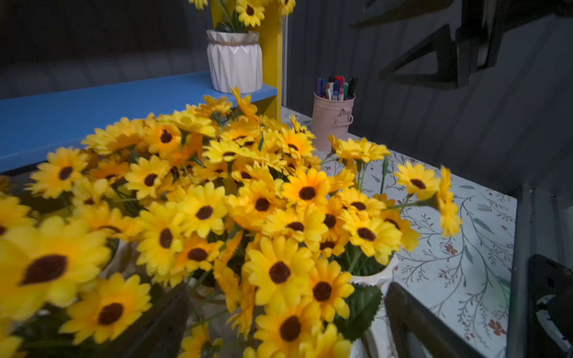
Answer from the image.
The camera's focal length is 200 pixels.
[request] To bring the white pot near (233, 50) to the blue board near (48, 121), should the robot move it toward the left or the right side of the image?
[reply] left
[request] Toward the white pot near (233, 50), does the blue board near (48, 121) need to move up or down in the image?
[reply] up
